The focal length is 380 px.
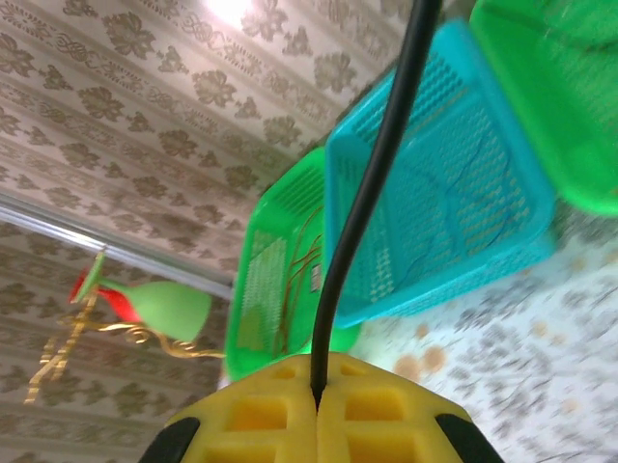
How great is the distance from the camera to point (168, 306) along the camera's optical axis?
1.787 feet

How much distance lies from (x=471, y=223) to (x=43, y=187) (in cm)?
81.7

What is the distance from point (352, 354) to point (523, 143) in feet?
1.153

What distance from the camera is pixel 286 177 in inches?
28.55

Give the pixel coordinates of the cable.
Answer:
[372, 182]

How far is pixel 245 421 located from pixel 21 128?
805 mm

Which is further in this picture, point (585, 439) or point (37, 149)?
point (37, 149)

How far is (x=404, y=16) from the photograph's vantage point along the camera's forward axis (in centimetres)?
52.3

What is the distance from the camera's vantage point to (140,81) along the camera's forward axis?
59.6 cm

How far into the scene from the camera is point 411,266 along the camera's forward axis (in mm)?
507

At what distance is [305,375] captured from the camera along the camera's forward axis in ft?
0.261

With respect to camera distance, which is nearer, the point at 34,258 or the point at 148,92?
the point at 148,92

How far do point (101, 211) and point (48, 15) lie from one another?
1.368 ft

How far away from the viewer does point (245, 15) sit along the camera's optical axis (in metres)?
0.523

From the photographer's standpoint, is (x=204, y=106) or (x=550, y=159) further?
(x=204, y=106)

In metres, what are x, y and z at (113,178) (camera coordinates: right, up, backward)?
(-0.402, 0.106, -0.759)

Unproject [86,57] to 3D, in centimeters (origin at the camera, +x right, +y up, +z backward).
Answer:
(-34.2, 26.4, -56.5)

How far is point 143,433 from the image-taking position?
2.477 ft
